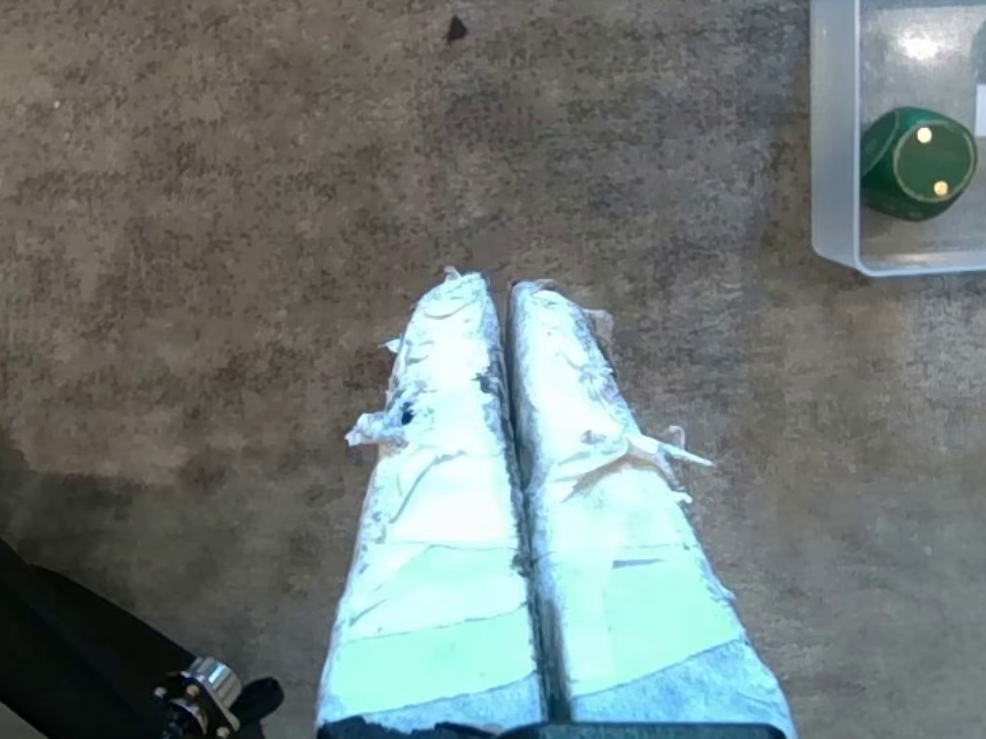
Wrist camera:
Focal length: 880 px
Point to the dark green die, then give the depth in mm. If something is missing from the image, reply 'absent'.
(918,162), 476 mm

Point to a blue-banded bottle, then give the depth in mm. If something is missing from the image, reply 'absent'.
absent

